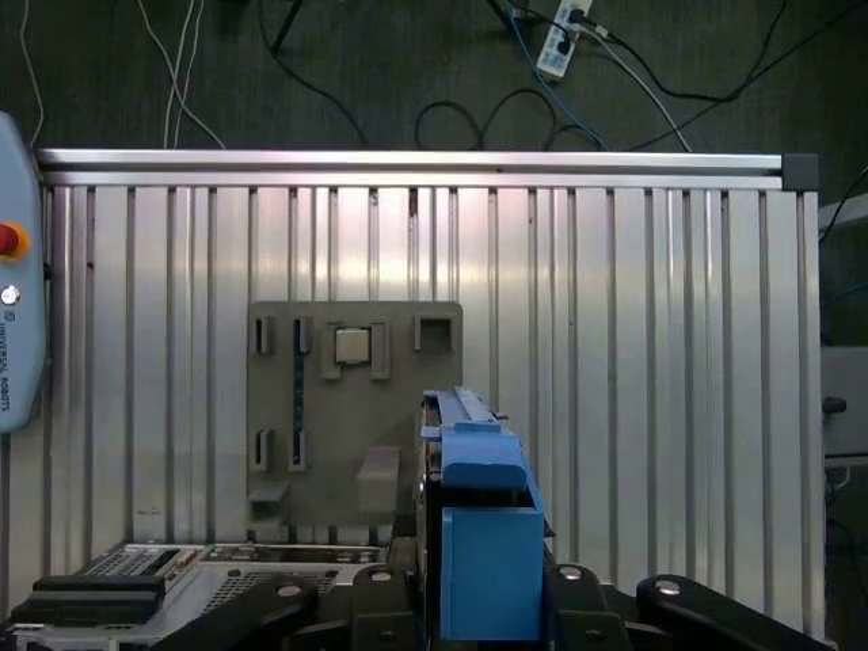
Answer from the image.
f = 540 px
Q: Does the small square chip located at (353, 345) stretch wider than 3 inches?
A: No
Q: depth from camera for the small square chip located at (353, 345)
Answer in inches.
A: 20.4 inches
Q: Which is the more faraway one, the slatted metal table located at (653, 339) or the disk located at (483, 541)?
A: The slatted metal table
Q: Could you estimate how far the grey holder located at (311, 449) is from the camera? Answer in inches.
A: 20.6 inches
